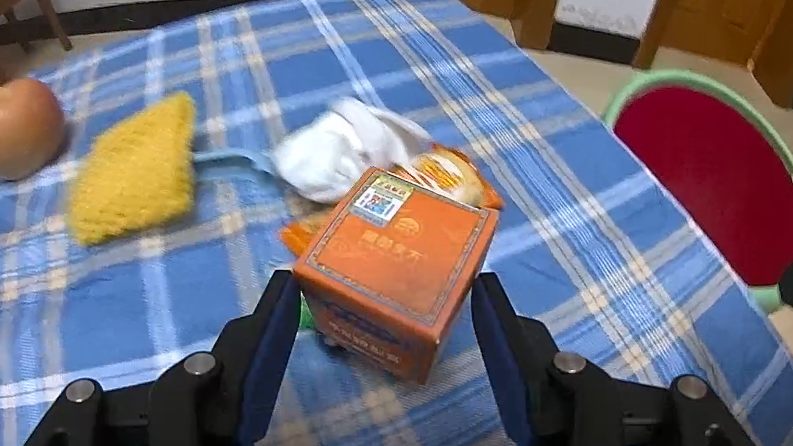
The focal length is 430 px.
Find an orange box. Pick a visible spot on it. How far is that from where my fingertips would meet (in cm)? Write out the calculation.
Where the fingertips would meet: pixel (389, 283), depth: about 13.1 cm
Orange box: pixel (385, 277), depth: about 11.0 cm
Forward = object depth - fingertip depth = 11.0 - 13.1 = -2.1 cm
Right of the fingertips: about -0.1 cm
Down from the fingertips: about -0.7 cm
Total distance = sqrt(forward^2 + right^2 + down^2) = sqrt((-2.1)^2 + (-0.1)^2 + (-0.7)^2) = 2.2 cm
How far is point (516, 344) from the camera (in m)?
0.085
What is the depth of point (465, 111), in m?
0.282
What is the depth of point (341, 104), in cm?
21.4
